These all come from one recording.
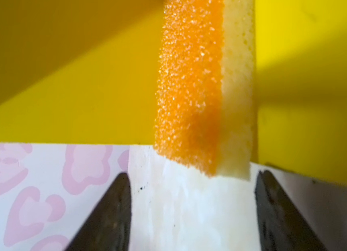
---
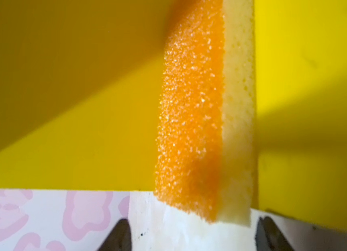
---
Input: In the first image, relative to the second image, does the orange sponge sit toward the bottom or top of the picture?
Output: Top.
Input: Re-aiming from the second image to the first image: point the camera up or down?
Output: Down.
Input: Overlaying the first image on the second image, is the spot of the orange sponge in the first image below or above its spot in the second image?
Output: Above.
